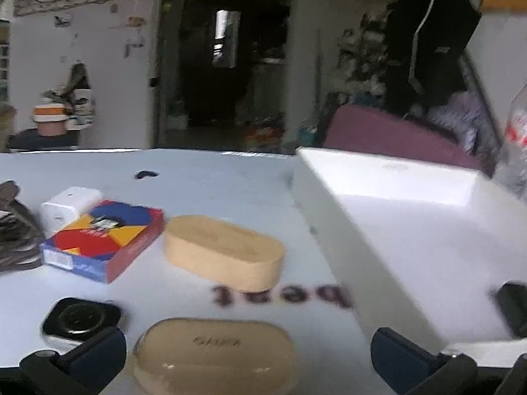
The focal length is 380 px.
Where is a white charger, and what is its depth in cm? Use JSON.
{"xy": [71, 202], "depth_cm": 28.8}
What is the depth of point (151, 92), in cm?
253.4
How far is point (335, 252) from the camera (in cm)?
28.2
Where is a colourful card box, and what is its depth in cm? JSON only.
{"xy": [105, 240], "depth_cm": 25.4}
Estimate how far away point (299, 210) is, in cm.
38.4
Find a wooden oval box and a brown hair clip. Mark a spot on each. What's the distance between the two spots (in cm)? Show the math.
Wooden oval box: at (223, 252), depth ~ 24.9 cm
Brown hair clip: at (0, 229), depth ~ 23.7 cm
Gap in the image plane ~ 17.1 cm
Depth gap = 24.9 - 23.7 = 1.2 cm
Distance = sqrt(gap in the image plane**2 + depth gap**2) = sqrt(17.1**2 + 1.2**2) = 17.1 cm
